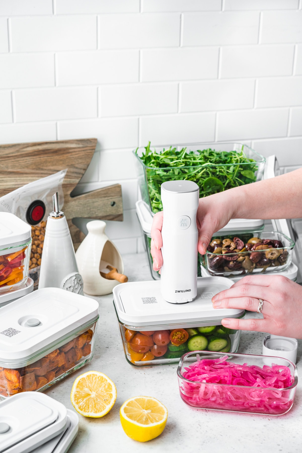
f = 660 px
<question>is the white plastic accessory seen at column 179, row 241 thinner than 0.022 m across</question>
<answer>Nope.</answer>
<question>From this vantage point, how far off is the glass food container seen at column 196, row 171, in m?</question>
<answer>1.250 m.</answer>
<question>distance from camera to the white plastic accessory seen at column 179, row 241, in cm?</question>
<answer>99.3 cm.</answer>
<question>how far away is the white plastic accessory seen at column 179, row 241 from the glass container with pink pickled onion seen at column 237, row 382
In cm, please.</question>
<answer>22.2 cm.</answer>
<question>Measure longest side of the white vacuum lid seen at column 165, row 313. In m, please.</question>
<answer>0.199 m.</answer>
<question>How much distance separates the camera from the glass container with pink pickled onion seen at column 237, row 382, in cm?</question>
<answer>94.5 cm.</answer>
